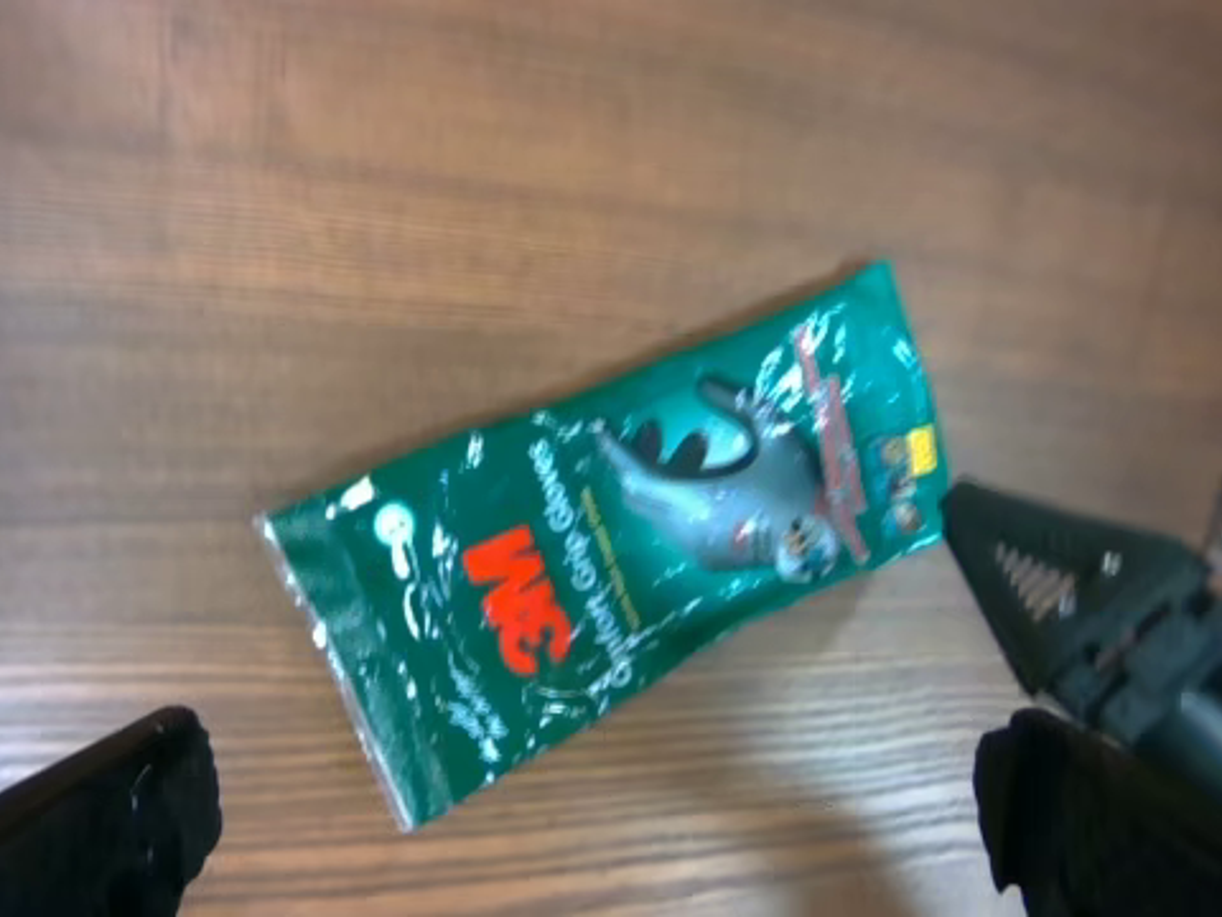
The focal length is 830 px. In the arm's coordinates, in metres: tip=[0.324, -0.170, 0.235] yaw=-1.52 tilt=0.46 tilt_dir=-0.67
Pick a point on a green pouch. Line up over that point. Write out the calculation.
Green pouch: at (518, 571)
Spot straight below the gripper: (417, 478)
Error right in the picture ~ 0.039 m
Error up in the picture ~ -0.039 m
Picture right, in the arm's axes = (cos(yaw), sin(yaw)) = (cos(-1.52), sin(-1.52)) = (0.051, -0.999)
Picture up, in the arm's axes = (-sin(yaw), cos(yaw)) = (0.999, 0.051)
Move = error right * picture right + error up * picture up = 0.039 * (0.051, -0.999) + (-0.039) * (0.999, 0.051) = (-0.037, -0.041) m
Target = tip + move = (0.324, -0.170) + (-0.037, -0.041) = (0.287, -0.211) m
Distance to move = sqrt((-0.037)**2 + (-0.041)**2) = 0.055 m
Already lined up (within 0.02 m)? 0.055 >= 0.02, so no
